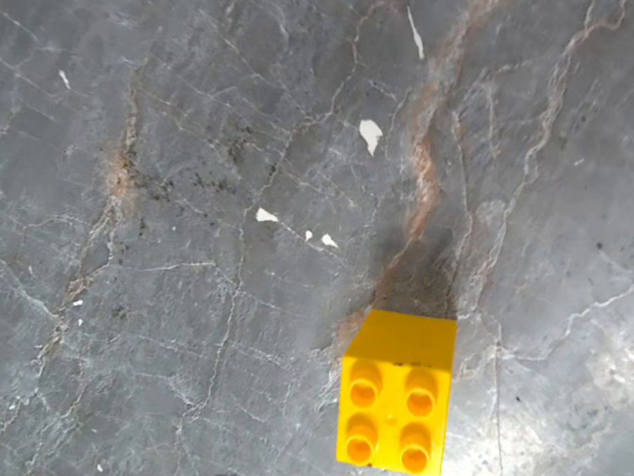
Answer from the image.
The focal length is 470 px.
Seen from the camera, pixel 69,294 lies at a depth of 21.5 cm.
From the viewpoint of this photo, pixel 9,69 is 20.5 cm away.
Pixel 39,228 appears at a camera distance of 21.4 cm.
